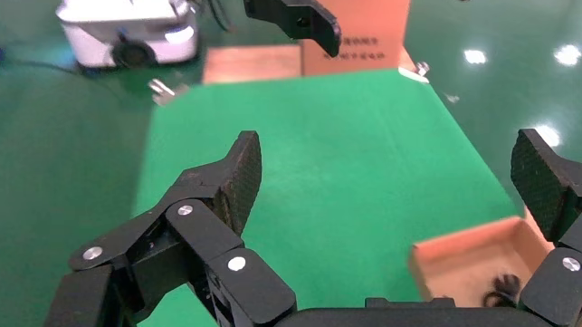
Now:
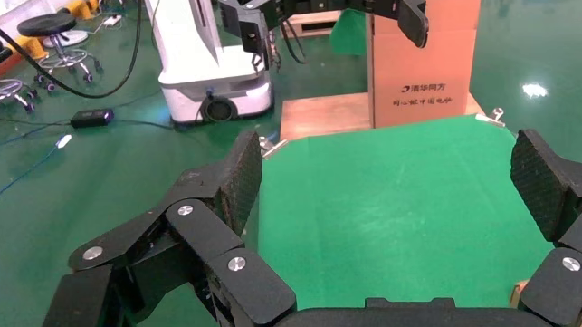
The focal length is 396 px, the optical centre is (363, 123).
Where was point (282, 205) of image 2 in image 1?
[170, 156]
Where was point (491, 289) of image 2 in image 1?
[389, 250]
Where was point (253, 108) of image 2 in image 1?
[175, 55]
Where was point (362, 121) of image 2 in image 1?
[291, 73]
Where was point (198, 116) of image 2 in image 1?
[109, 60]
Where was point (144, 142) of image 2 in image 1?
[42, 87]
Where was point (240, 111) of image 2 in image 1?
[159, 58]
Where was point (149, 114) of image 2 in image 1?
[49, 55]
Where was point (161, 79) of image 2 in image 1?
[61, 15]
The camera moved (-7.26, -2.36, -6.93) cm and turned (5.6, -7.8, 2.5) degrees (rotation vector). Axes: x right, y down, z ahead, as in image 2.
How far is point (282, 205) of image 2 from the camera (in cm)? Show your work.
Same point in image 1: (170, 156)
Lens distortion: small
With the camera's turn undone = (170, 156) rotated by (-5.6, 7.8, -2.5) degrees = (233, 200)
Disparity in x = 233 - 282 = -49 px
Pixels from centre = 233 - 363 = -130 px
Depth = (focal length * move right - pixels from centre * move ahead) / disparity = (396 * (-7.26) - (-130) * (-6.93)) / (-49) = (-2874.96 - 900.9) / (-49) = -3775.86 / (-49) = 77.1 cm
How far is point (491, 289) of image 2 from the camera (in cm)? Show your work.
Same point in image 1: (389, 250)
Lens distortion: small
With the camera's turn undone = (389, 250) rotated by (-5.6, 7.8, -2.5) degrees = (453, 295)
Disparity in x = 453 - 491 = -38 px
Pixels from centre = 453 - 363 = 90 px
Depth = (focal length * move right - pixels from centre * move ahead) / disparity = (396 * (-7.26) - 90 * (-6.93)) / (-38) = (-2874.96 - (-623.7)) / (-38) = -2251.26 / (-38) = 59.2 cm
